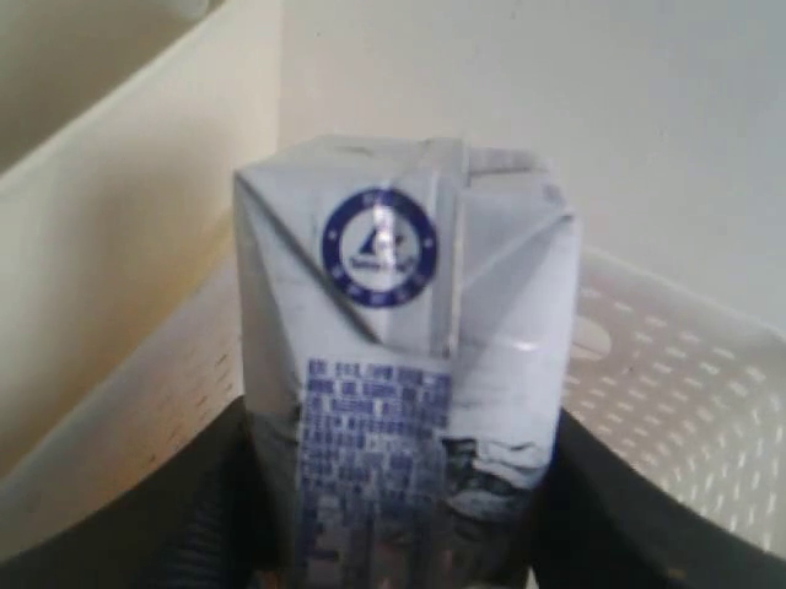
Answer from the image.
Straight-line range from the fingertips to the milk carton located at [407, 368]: 4.8 cm.
